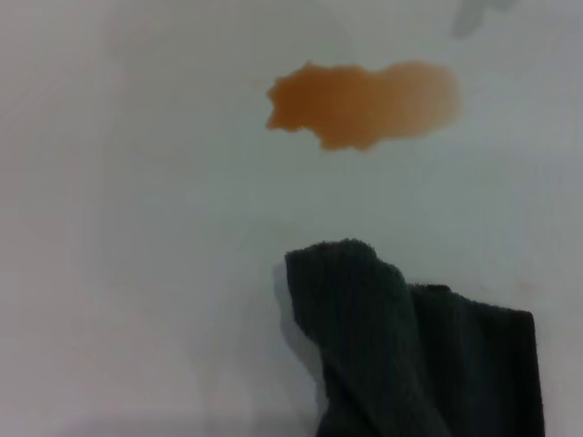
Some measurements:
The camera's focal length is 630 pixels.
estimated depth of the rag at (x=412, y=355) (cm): 19.6
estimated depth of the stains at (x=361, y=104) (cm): 26.4
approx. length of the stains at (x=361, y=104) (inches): 3.1
